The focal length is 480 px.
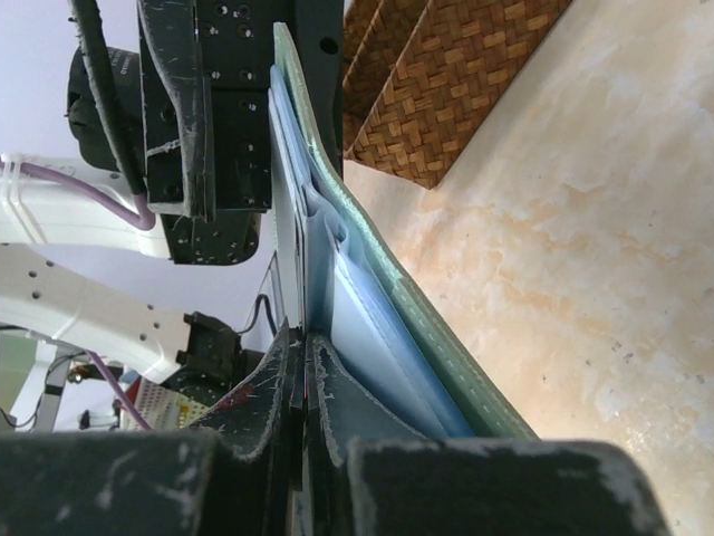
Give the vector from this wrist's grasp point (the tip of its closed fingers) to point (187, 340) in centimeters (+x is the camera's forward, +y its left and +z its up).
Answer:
(33.9, 15.9, -5.3)

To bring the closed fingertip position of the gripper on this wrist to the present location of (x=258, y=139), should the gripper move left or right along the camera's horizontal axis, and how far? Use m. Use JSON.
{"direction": "left", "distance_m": 0.026}

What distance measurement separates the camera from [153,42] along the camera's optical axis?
0.168m

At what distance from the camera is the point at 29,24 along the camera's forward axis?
56.8 centimetres

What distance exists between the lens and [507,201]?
0.304m

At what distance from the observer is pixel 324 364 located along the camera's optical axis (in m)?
0.108

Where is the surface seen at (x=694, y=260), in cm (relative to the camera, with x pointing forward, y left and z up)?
(19.4, -12.8, 0.3)

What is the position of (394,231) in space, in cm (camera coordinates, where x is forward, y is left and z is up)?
(43.7, -3.2, 3.2)

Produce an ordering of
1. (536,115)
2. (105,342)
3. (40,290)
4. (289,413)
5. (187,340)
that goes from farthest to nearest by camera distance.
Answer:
(187,340)
(105,342)
(40,290)
(536,115)
(289,413)

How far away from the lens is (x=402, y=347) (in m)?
0.106

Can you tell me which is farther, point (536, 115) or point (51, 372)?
point (51, 372)

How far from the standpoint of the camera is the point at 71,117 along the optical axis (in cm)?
25.8

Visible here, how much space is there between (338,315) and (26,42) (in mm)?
680

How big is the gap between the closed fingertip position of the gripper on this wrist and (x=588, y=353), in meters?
0.144

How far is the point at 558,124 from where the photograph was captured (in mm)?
280

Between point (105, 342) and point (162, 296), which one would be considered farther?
point (162, 296)

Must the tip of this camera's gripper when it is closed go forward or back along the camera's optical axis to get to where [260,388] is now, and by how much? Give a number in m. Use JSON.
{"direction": "back", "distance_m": 0.055}

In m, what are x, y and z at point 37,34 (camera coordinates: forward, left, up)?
(0.575, 0.405, 0.296)

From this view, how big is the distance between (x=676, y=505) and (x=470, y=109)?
252mm

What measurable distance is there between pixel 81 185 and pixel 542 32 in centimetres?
30.8

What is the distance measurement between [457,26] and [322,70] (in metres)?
0.152

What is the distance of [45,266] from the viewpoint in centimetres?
40.3

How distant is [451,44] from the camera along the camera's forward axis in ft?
0.992

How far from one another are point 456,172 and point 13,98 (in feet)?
1.986

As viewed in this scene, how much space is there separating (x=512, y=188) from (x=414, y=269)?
0.110 meters

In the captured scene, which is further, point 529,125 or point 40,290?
point 40,290

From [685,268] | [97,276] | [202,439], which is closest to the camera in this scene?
[202,439]
